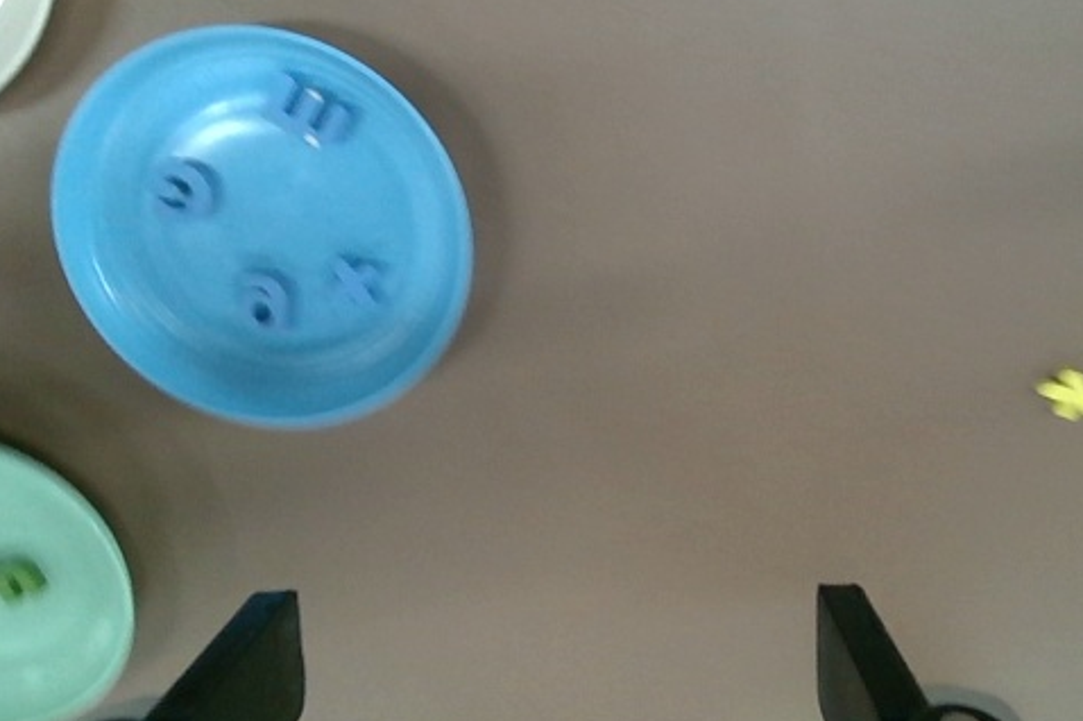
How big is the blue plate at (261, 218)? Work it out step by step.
True size ≈ 20.0 cm
Opposite edges: (80, 105), (444, 348)
Apparent size = √((444 - 80)² + (348 - 105)²) = 438 px
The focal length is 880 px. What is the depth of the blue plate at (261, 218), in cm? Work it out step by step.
Depth = focal length · true size / apparent size = 880 · 20.0 / 438 = 40.2 cm
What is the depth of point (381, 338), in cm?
44.9
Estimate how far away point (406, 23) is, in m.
0.412
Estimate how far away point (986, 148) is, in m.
0.437
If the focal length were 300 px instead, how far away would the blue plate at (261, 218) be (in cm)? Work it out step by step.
Depth = focal length · true size / apparent size = 300 · 20.0 / 438 = 13.7 cm
